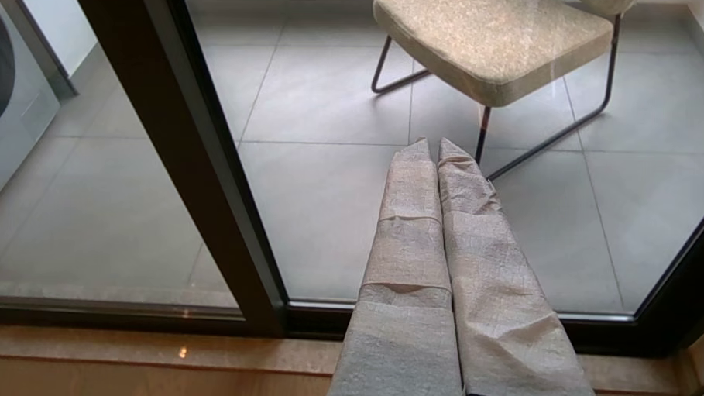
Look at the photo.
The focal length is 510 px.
door position in the image: (194, 149)
distance from camera to point (309, 356): 1.21 meters.
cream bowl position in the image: Not in this picture.
